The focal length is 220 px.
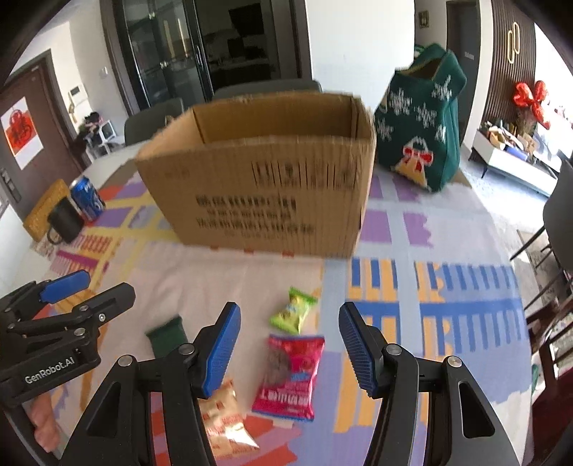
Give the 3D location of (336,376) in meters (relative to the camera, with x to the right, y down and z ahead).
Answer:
(0.044, 0.121, 0.178)

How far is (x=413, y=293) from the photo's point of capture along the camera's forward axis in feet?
0.72

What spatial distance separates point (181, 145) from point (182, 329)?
9.24 inches

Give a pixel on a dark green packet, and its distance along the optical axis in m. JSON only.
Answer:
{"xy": [169, 333], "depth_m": 0.205}

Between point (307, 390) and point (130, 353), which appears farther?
point (130, 353)

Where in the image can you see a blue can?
(87,198)

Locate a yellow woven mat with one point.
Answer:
(46, 204)

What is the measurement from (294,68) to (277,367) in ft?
5.23

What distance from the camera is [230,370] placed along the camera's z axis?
189 millimetres

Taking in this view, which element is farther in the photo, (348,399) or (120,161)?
(120,161)

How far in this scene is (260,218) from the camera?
0.22 meters

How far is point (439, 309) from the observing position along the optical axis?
0.661ft

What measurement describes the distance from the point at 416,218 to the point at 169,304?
357mm

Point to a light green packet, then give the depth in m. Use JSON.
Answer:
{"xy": [294, 309], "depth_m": 0.212}

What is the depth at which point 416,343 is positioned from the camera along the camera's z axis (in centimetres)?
18.4

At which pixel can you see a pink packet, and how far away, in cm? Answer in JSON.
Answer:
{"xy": [291, 376], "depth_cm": 16.9}

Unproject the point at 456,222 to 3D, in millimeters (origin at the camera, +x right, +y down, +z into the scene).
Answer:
(262, -39, 272)

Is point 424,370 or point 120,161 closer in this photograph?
point 424,370

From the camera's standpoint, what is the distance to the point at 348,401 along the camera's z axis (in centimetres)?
16.2

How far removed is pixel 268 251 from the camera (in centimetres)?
26.8

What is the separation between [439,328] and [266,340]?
0.614 ft

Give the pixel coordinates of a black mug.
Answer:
(64,220)

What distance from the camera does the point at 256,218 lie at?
0.22m
